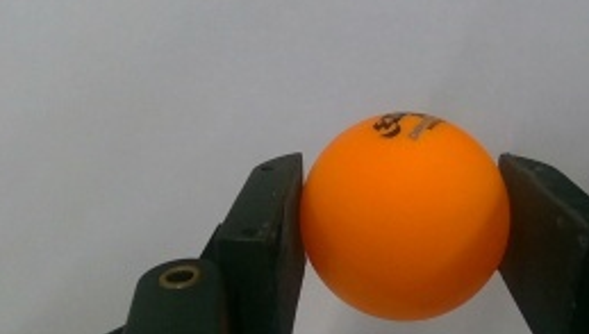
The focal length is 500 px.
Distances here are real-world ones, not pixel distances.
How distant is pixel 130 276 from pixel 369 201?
0.403 ft

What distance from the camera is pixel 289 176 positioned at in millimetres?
99

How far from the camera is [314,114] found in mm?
225

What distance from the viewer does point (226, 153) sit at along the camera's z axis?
0.692ft

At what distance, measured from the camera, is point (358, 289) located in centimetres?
8.7

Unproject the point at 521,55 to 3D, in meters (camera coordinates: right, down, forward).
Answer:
(0.122, -0.060, 0.254)

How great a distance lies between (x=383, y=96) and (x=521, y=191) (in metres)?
0.149

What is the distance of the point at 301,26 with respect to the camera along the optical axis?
0.838 ft

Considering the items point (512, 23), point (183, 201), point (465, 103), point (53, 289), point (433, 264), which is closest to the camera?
point (433, 264)

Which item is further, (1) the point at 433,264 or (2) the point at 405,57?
(2) the point at 405,57

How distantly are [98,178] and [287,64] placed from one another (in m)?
0.098

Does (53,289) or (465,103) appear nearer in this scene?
(53,289)

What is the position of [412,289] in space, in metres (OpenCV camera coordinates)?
(0.021, 0.022, 0.084)

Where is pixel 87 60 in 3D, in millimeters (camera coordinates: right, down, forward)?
(-91, -47, 234)

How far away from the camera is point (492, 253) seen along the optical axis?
3.42 inches

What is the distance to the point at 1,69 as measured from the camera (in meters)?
0.228

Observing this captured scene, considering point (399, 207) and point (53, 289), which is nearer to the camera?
point (399, 207)

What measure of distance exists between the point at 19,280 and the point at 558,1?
0.304 metres

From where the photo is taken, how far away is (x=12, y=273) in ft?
0.587

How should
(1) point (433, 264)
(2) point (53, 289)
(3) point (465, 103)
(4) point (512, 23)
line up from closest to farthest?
(1) point (433, 264) < (2) point (53, 289) < (3) point (465, 103) < (4) point (512, 23)

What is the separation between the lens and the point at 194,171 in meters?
0.205

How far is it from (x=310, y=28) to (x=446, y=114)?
8.2 cm

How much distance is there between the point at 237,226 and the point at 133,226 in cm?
12.3
